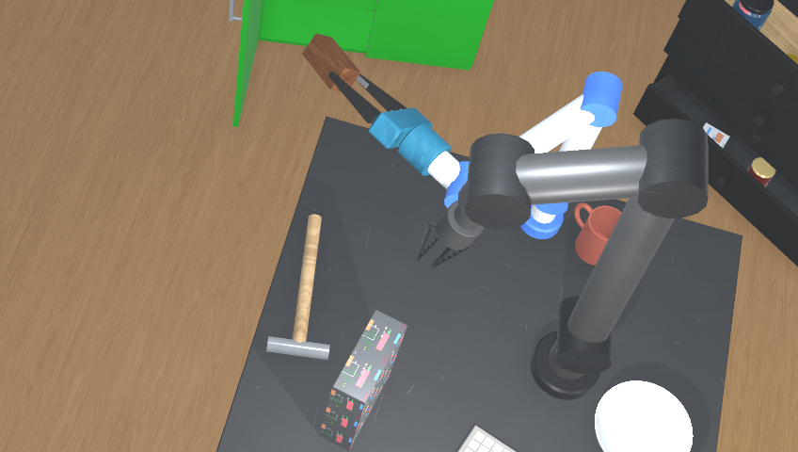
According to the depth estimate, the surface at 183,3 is 3.80 m from the camera.
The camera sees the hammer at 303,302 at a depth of 2.47 m.
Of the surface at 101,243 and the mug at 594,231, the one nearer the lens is the mug at 594,231.
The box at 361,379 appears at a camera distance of 2.21 m.
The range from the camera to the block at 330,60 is 2.39 m.
